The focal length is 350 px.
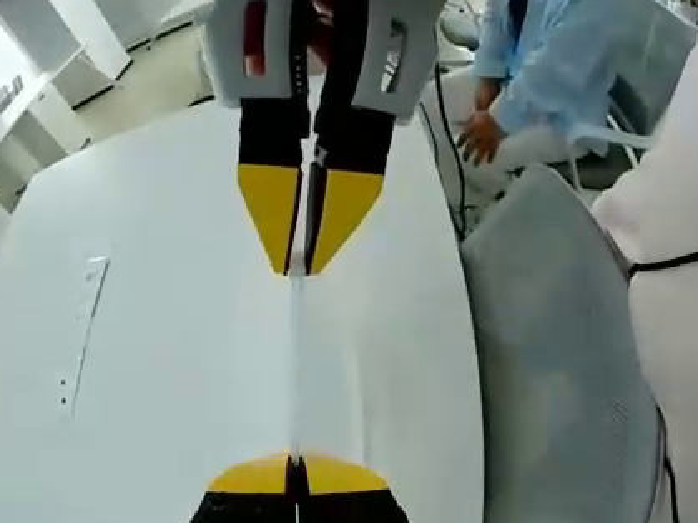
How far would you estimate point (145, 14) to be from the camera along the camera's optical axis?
3055mm

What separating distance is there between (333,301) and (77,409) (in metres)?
0.424

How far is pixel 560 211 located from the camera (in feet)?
0.980

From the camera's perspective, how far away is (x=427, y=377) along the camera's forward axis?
1.188ft

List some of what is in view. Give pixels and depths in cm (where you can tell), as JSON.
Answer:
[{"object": "white table", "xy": [148, 391], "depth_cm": 38.6}, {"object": "clear zip bag", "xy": [293, 376]}]

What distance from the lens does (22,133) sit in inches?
70.74

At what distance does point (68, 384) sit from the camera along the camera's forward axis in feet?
1.311

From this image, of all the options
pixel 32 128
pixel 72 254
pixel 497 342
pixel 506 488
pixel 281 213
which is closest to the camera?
pixel 281 213

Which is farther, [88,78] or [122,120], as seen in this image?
[88,78]

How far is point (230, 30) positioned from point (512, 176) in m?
0.927

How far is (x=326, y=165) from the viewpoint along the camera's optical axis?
0.117m

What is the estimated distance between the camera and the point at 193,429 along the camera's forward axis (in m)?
0.356

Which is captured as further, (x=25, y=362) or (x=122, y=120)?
(x=122, y=120)

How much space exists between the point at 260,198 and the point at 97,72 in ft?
13.631

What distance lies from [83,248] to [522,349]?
748 millimetres

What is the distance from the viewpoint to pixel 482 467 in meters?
0.301

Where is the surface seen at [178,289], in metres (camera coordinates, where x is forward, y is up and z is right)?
(0.464, -0.039, -0.245)

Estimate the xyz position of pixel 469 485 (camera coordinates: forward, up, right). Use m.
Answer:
(0.293, -0.223, 0.135)
